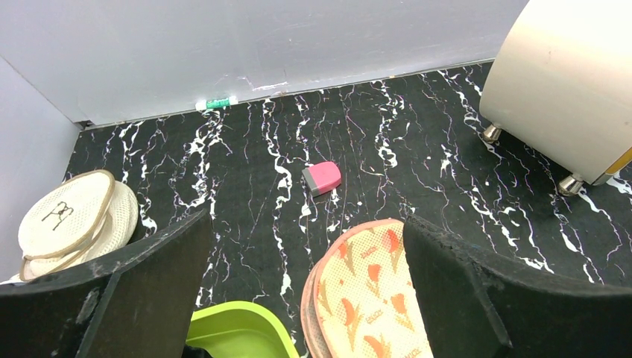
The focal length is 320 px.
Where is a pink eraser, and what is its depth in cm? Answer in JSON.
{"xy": [321, 175], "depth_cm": 48.2}
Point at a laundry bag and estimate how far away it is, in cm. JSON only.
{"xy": [77, 225], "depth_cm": 45.1}
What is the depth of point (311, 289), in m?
0.376
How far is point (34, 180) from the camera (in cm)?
54.7
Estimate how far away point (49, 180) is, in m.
0.572
